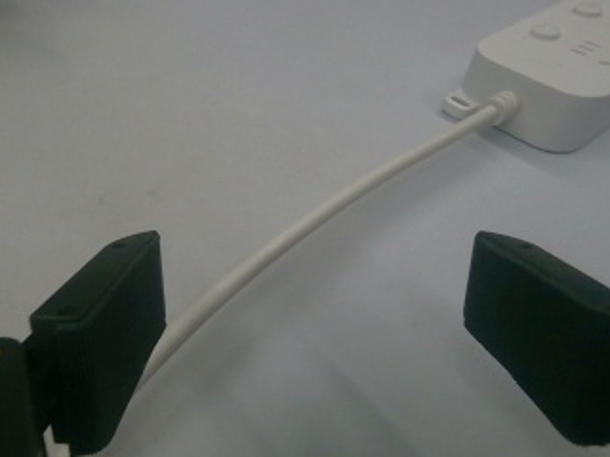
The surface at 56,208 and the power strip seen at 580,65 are 254 millimetres apart.
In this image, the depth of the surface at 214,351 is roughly 138 millimetres.
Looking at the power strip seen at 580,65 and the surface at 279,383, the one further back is the power strip seen at 580,65.
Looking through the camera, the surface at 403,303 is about 154 millimetres away.
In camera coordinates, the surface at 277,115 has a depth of 229 millimetres.
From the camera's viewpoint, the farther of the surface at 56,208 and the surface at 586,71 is the surface at 586,71.
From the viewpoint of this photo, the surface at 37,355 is 60 millimetres away.
